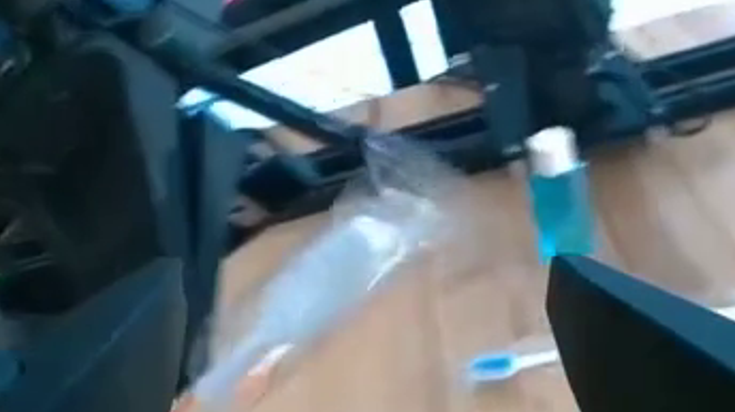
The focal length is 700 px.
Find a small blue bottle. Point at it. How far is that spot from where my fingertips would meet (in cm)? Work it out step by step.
Where the fingertips would meet: at (379, 279), depth ~ 10.9 cm
Small blue bottle: at (558, 180), depth ~ 42.1 cm
Ahead = object depth - fingertip depth = 42.1 - 10.9 = 31.2 cm
Right of the fingertips ~ 13.9 cm
Down from the fingertips ~ -0.7 cm
Total distance = sqrt(ahead**2 + right**2 + down**2) = sqrt(31.2**2 + 13.9**2 + (-0.7)**2) = 34.2 cm
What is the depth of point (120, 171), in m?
0.167
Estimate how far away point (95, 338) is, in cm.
7.6
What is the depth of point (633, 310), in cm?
8.4
